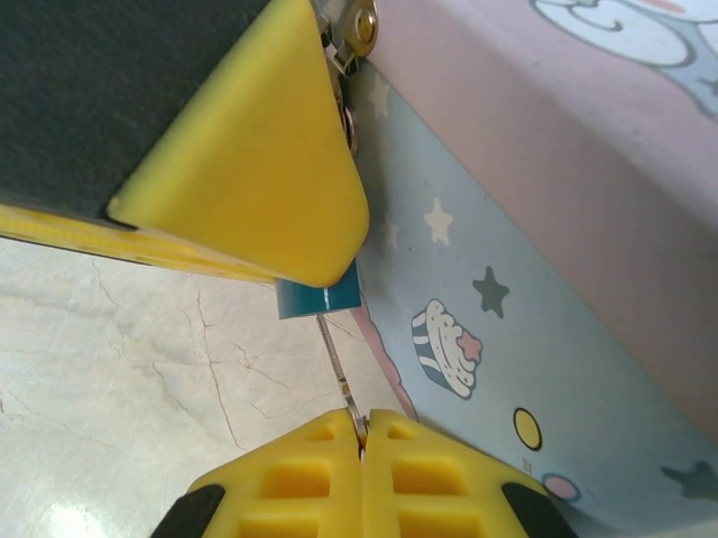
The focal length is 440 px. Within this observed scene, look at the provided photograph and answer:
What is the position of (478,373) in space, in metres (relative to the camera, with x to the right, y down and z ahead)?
(0.019, 0.016, 0.068)

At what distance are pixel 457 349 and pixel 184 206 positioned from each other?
0.046 metres

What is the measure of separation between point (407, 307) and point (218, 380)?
3.76 inches

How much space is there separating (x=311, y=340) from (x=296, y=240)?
0.318ft

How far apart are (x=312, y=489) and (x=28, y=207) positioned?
5.9cm

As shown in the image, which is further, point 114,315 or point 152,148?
point 114,315

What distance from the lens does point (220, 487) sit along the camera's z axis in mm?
64

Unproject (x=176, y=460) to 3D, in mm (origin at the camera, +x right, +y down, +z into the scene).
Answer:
(-57, 61, 140)

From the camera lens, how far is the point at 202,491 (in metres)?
0.063

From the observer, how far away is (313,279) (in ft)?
0.233

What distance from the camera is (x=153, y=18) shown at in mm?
43

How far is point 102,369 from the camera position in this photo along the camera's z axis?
0.158 meters

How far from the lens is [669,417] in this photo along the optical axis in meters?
0.045

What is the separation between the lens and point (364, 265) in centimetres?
9.3

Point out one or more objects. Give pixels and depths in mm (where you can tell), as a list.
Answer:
- key [338,367]
- padlock [318,300]: 80 mm

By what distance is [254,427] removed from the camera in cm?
14.3

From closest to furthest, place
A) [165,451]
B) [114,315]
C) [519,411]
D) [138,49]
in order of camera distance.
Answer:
[138,49] → [519,411] → [165,451] → [114,315]

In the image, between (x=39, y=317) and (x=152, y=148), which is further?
(x=39, y=317)
